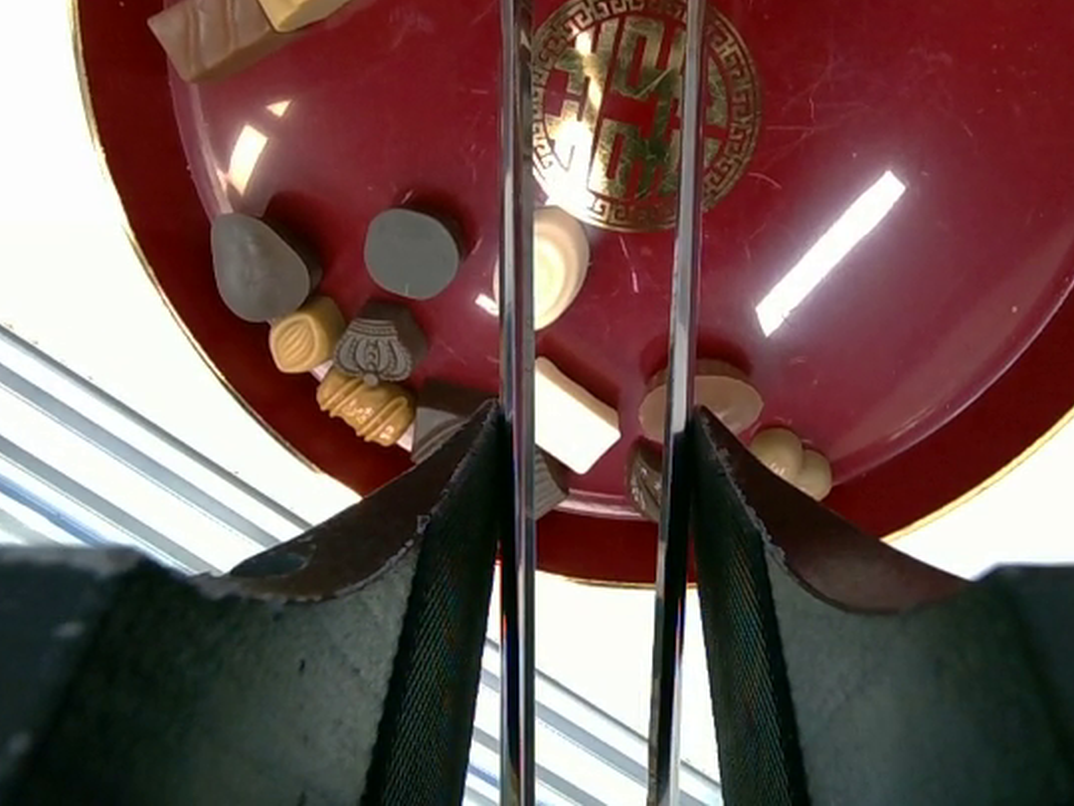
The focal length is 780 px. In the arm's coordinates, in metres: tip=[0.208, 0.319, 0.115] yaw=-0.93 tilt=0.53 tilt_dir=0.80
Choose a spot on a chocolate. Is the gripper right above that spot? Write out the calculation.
Chocolate: pixel (215, 30)
Where the gripper would land: (630, 277)
Offset right in the image ≈ -0.112 m
Offset up in the image ≈ 0.071 m
Image right, in the arm's axes = (cos(yaw), sin(yaw)) = (cos(-0.93), sin(-0.93)) = (0.598, -0.802)
Image up, in the arm's axes = (-sin(yaw), cos(yaw)) = (0.802, 0.598)
Move = offset right · image right + offset up · image up = -0.112 · (0.598, -0.802) + 0.071 · (0.802, 0.598) = (-0.010, 0.132) m
Goal = tip + move = (0.208, 0.319) + (-0.010, 0.132) = (0.198, 0.451) m
Distance to move = √((-0.010)² + 0.132²) = 0.132 m
Lined up (within 0.02 m)? 0.132 ≥ 0.02, so no
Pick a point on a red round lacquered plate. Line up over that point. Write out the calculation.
Red round lacquered plate: pixel (971, 138)
Where the gripper would land: (630, 277)
Offset right in the image ≈ 0.096 m
Offset up in the image ≈ 0.045 m
Image right, in the arm's axes = (cos(yaw), sin(yaw)) = (cos(-0.93), sin(-0.93)) = (0.598, -0.802)
Image up, in the arm's axes = (-sin(yaw), cos(yaw)) = (0.802, 0.598)
Move = offset right · image right + offset up · image up = 0.096 · (0.598, -0.802) + 0.045 · (0.802, 0.598) = (0.093, -0.050) m
Goal = tip + move = (0.208, 0.319) + (0.093, -0.050) = (0.301, 0.269) m
Distance to move = √(0.093² + (-0.050)²) = 0.106 m
Lined up before the move (within 0.02 m)? 0.106 ≥ 0.02, so no
